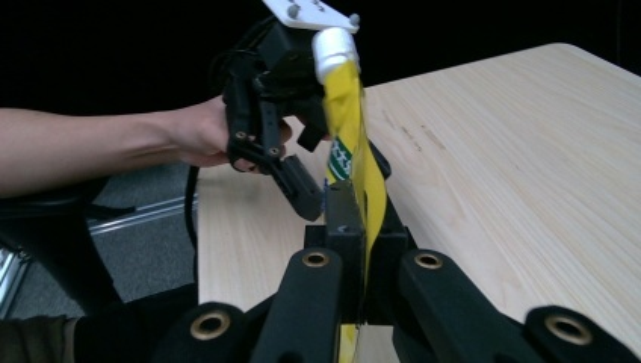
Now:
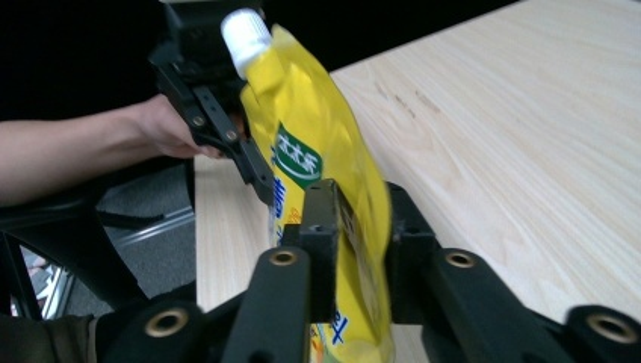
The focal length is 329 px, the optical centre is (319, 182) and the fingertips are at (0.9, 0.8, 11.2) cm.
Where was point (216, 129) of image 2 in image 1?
[263, 143]
